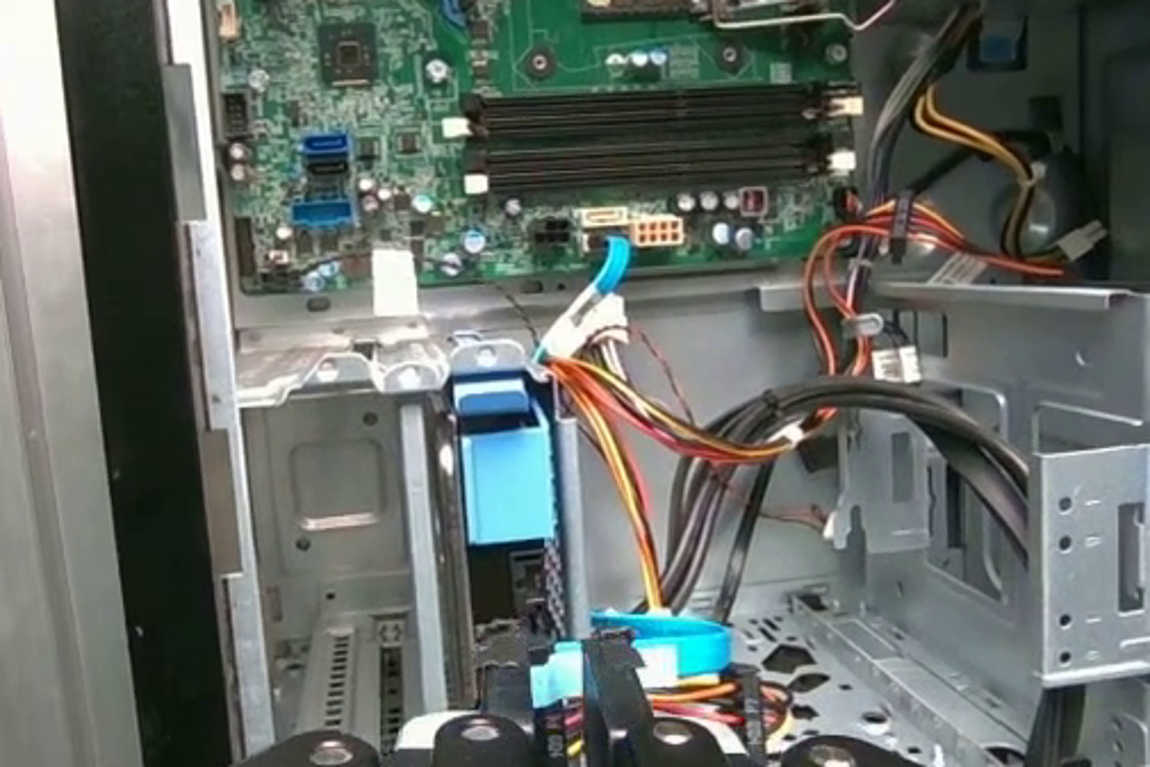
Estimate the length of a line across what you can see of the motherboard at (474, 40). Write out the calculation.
Physical span: about 24.7 cm
Edge pixels: (217, 40), (848, 40)
Apparent span = 848 - 217 = 631 px
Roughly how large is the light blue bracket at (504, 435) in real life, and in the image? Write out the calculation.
Physical span: about 4.0 cm
Edge pixels: (498, 375), (515, 541)
Apparent span = sqrt((515 - 498)^2 + (541 - 375)^2) = 167 px
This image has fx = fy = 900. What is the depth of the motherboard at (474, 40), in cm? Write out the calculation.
Distance = focal length * physical span / apparent span = 900 * 24.7 / 631 = 35.2 cm
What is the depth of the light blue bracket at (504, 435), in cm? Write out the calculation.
Distance = focal length * physical span / apparent span = 900 * 4.0 / 167 = 21.6 cm
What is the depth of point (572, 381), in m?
0.32
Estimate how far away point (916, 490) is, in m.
0.34
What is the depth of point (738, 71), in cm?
35.8
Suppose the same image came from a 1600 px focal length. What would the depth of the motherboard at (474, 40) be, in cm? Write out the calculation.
Distance = focal length * physical span / apparent span = 1600 * 24.7 / 631 = 62.6 cm
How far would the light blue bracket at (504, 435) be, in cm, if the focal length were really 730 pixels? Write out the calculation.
Distance = focal length * physical span / apparent span = 730 * 4.0 / 167 = 17.5 cm
